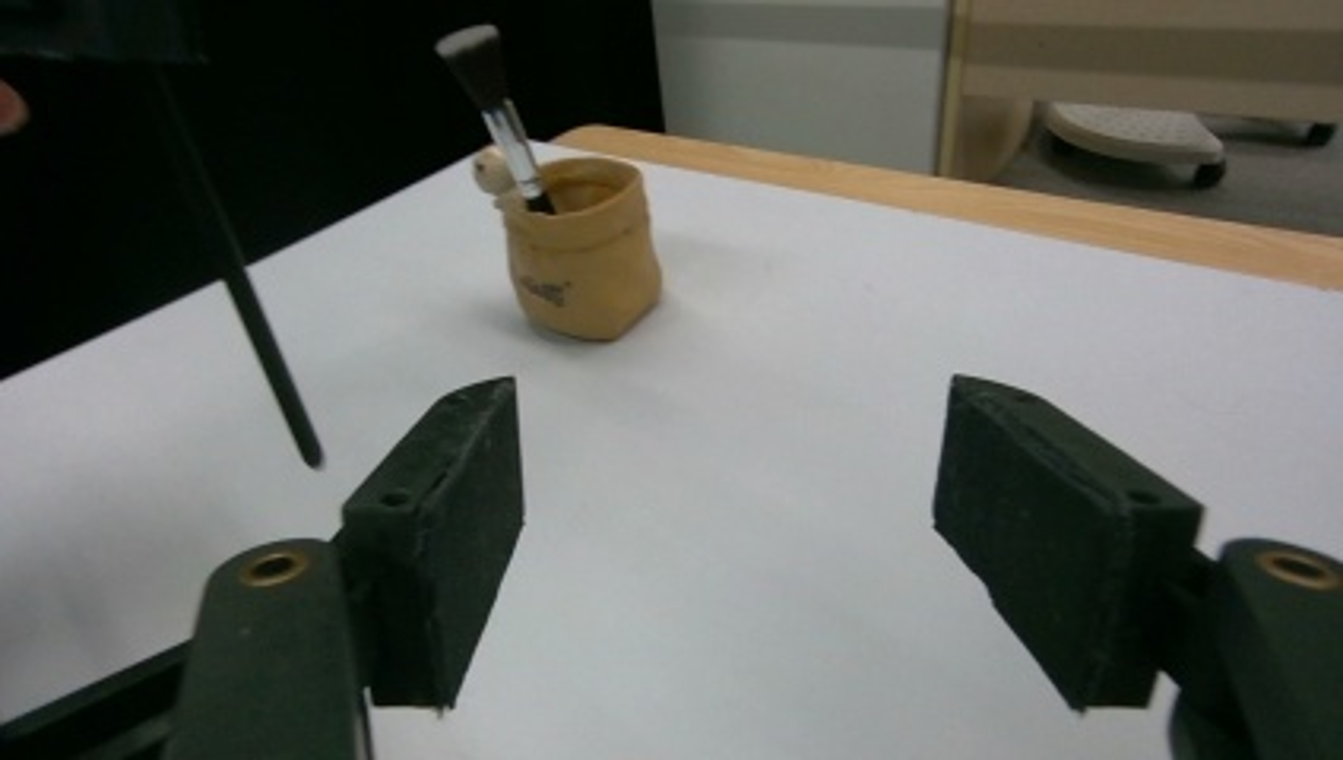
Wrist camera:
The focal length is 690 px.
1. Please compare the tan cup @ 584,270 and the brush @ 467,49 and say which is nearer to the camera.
The brush is closest.
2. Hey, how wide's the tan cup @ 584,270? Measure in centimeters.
That'd be about 7.5 centimeters.
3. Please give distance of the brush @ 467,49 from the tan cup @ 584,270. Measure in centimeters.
The distance is about 11.1 centimeters.
